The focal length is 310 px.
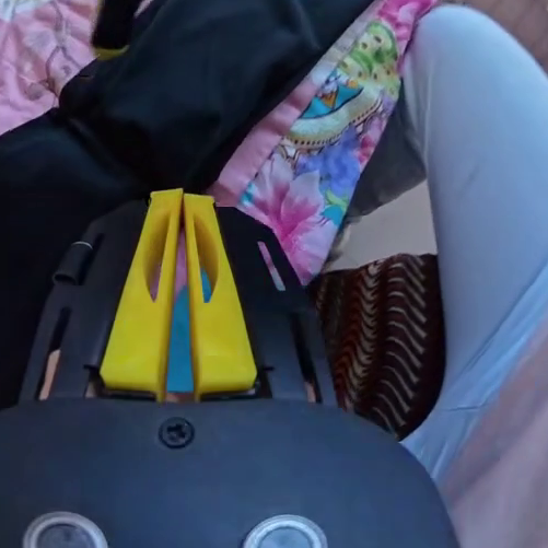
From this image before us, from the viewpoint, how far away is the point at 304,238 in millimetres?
353

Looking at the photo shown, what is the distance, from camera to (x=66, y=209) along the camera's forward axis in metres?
0.22

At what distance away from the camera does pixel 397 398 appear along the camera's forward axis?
1.174 ft

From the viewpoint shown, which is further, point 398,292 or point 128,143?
point 398,292

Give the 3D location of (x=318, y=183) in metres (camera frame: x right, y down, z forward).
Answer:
(0.056, -0.105, 0.362)

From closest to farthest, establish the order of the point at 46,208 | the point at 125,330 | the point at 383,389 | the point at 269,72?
1. the point at 125,330
2. the point at 46,208
3. the point at 269,72
4. the point at 383,389

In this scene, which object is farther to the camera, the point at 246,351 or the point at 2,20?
the point at 2,20

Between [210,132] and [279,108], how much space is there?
83 mm

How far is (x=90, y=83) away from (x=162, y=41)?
0.306ft

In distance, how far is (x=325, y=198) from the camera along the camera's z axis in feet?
1.20

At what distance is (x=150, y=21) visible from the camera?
0.24m

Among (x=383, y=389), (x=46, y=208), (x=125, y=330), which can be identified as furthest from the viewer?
(x=383, y=389)

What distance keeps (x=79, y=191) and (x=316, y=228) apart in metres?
0.26

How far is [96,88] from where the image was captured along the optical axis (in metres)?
0.24

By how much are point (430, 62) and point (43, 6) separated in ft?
1.96

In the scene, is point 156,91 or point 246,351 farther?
point 156,91

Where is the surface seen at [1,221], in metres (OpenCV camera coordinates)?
(-0.244, -0.034, 0.205)

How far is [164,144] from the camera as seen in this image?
253mm

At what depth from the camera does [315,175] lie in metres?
0.35

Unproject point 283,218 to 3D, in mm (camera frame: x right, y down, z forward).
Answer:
(11, -59, 333)

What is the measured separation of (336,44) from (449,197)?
22.9cm

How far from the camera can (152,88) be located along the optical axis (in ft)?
0.81

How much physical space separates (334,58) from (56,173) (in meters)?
0.34
